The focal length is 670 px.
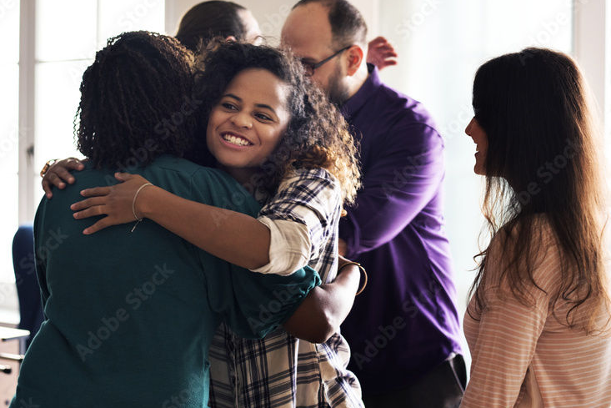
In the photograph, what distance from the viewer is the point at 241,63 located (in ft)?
4.04

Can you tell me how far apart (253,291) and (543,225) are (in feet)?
1.60

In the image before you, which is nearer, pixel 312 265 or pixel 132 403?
pixel 132 403

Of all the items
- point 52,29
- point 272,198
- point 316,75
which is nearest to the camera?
point 272,198

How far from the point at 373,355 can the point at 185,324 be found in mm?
761

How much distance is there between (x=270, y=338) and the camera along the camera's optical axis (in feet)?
3.75

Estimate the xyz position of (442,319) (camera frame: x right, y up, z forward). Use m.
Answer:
(0.35, -0.29, 1.70)

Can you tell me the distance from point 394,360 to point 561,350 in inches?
23.9

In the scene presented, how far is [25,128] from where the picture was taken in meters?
3.74

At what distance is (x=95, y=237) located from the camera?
3.28 feet

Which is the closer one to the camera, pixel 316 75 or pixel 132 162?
pixel 132 162

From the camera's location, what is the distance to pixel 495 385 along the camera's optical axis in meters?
1.09

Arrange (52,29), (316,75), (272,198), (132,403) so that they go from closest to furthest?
1. (132,403)
2. (272,198)
3. (316,75)
4. (52,29)

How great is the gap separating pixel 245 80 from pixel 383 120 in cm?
60

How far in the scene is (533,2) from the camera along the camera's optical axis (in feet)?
7.78

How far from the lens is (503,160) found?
1.17 m

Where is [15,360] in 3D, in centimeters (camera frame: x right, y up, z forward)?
(-79, -43, 188)

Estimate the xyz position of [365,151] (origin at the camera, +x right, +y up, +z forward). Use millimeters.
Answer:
(156, 136, 1725)

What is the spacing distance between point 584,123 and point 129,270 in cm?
79

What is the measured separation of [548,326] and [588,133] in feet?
1.11

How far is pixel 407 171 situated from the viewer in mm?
1620

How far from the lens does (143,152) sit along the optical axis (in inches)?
42.3

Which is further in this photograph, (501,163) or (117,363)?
(501,163)
